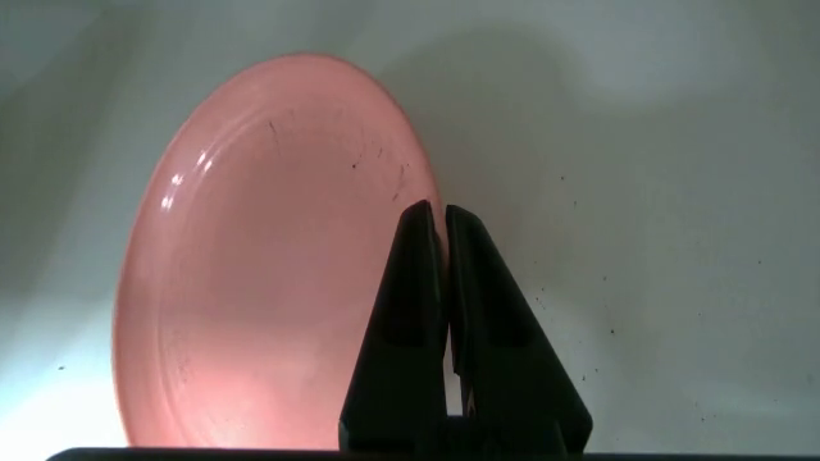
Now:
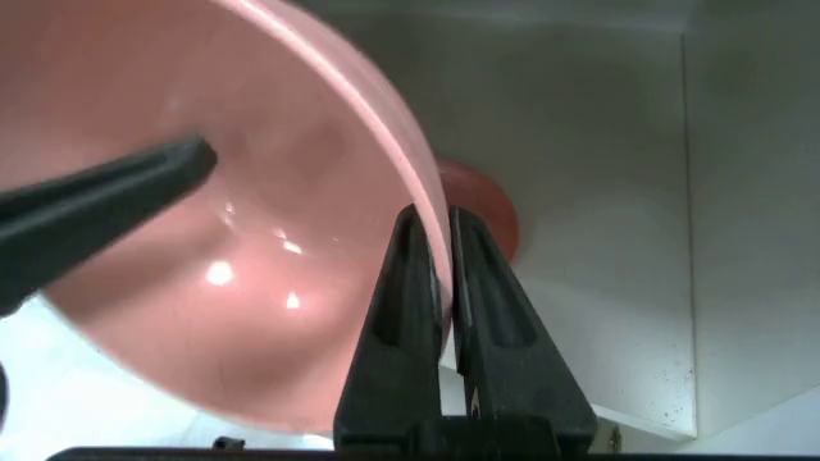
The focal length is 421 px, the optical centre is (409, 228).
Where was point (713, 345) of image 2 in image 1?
out of view
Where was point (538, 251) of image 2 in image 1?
[531, 284]
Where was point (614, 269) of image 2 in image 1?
[714, 297]
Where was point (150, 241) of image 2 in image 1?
out of view
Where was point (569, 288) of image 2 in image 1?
[615, 368]
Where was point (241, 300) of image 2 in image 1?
out of view
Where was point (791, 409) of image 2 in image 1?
out of view
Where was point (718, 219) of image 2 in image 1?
out of view
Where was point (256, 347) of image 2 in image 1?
out of view
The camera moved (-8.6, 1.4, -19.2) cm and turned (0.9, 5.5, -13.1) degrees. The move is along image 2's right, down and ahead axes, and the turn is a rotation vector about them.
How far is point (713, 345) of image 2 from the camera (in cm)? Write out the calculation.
In image 1: out of view, so can't triangulate
Depth by eye ≈ 26.1 cm
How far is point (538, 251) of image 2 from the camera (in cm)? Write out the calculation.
In image 1: (531, 284)
Lens distortion: small
Corrected for the turn = (531, 284) rotated by (-0.9, -5.5, 13.1) degrees = (473, 311)
Shift in x = 473 - 538 = -65 px
Pixels from centre = 473 - 409 = 64 px
Depth = (focal length * move right - pixels from centre * move ahead) / shift = (421 * (-8.6) - 64 * (-19.2)) / (-65) = (-3620.6 - (-1228.8)) / (-65) = -2391.8 / (-65) = 36.8 cm
